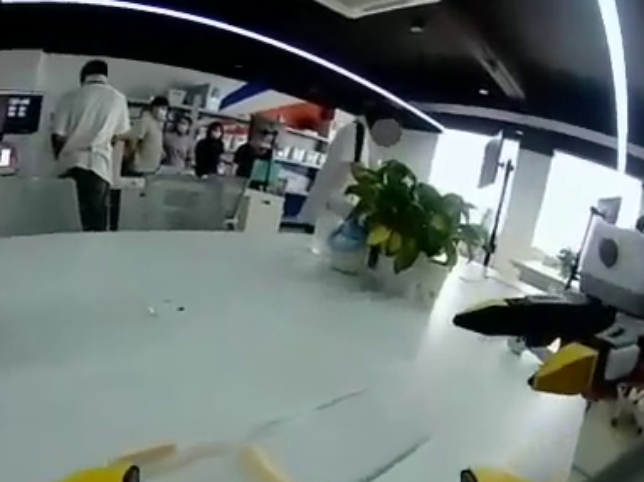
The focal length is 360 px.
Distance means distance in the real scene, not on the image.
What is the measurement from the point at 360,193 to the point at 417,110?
5801 millimetres

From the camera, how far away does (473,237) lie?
2.790ft

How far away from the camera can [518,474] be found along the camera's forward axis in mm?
297

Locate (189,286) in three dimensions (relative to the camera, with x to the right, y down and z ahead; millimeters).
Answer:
(-259, 83, 660)

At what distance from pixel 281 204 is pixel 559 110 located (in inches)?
164.73

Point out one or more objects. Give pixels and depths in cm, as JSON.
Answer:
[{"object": "white worktop", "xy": [108, 328], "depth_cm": 42.9}, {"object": "potted green plant", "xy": [407, 232], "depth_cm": 83.7}]

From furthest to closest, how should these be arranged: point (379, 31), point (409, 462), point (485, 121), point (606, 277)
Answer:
point (485, 121) → point (379, 31) → point (409, 462) → point (606, 277)

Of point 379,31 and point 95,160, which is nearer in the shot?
point 95,160

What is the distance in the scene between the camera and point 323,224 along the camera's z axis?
110.5 cm

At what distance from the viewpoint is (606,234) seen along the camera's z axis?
0.215 m

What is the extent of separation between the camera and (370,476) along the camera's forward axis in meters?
0.276

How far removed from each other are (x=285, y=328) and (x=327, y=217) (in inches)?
23.19

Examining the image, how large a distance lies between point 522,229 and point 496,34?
10.116ft

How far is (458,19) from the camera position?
2961mm

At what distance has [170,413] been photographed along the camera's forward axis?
11.81 inches

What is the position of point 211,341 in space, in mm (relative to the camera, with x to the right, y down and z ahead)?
(-155, 137, 465)

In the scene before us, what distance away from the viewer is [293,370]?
0.442m

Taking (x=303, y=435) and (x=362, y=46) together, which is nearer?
(x=303, y=435)
